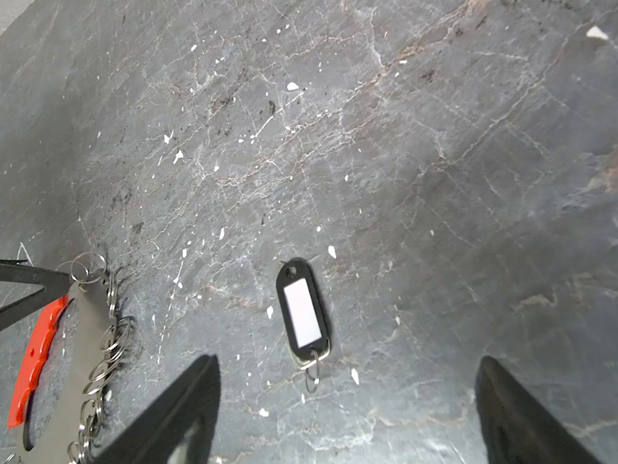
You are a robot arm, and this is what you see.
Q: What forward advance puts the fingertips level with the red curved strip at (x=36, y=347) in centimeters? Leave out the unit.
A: 13.1
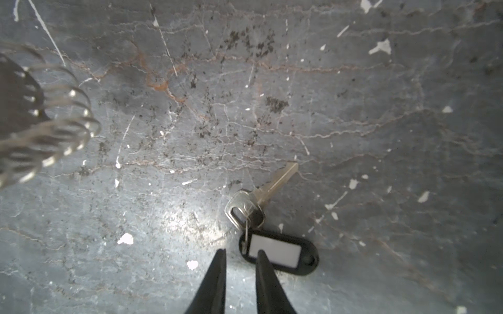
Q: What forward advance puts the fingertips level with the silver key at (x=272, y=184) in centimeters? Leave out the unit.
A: 2.8
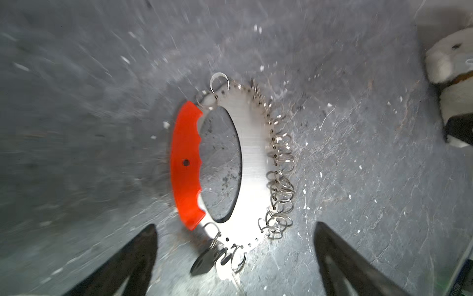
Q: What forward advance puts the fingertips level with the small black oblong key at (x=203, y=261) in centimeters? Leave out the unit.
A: 3.0
